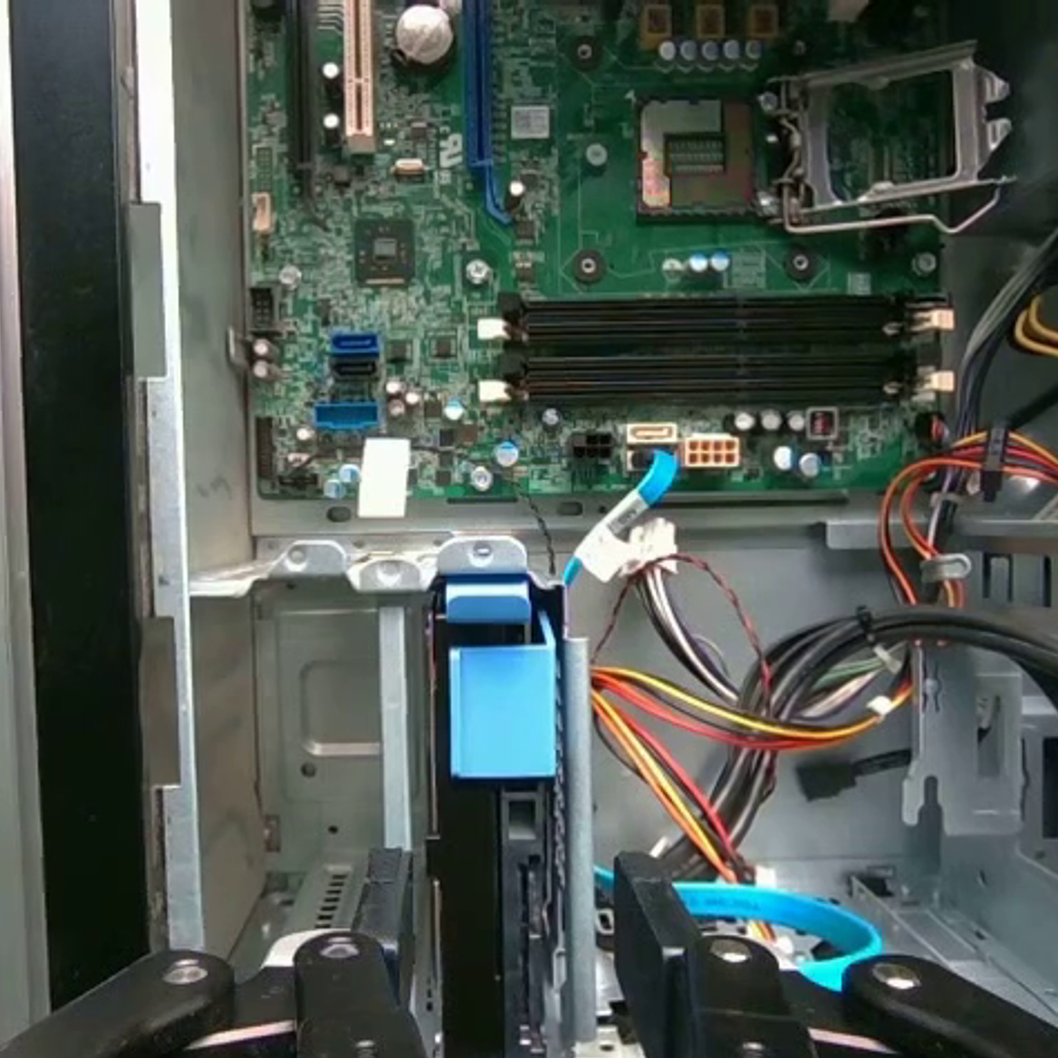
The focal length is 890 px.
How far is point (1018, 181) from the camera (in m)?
0.278
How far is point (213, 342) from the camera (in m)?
0.274
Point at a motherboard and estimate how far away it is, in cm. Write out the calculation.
Location: (550, 251)
Edge pixels: (248, 249), (938, 249)
Span in the image = 938 - 248 = 690 px
Actual span ≈ 24.2 cm
Distance from the camera = focal length × actual span / span in the image = 890 × 24.2 / 690 = 31.2 cm
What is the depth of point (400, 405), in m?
0.301
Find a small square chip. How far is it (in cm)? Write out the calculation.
Location: (385, 244)
Edge pixels: (385, 219), (385, 284)
Span in the image = 284 - 219 = 65 px
Actual span ≈ 2.2 cm
Distance from the camera = focal length × actual span / span in the image = 890 × 2.2 / 65 = 30.1 cm
